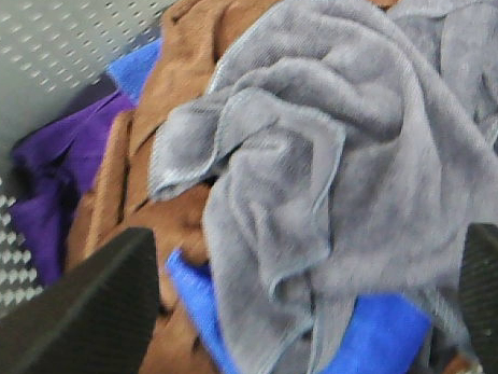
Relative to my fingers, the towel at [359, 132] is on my right.
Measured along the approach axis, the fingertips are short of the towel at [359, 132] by 0.163 metres.
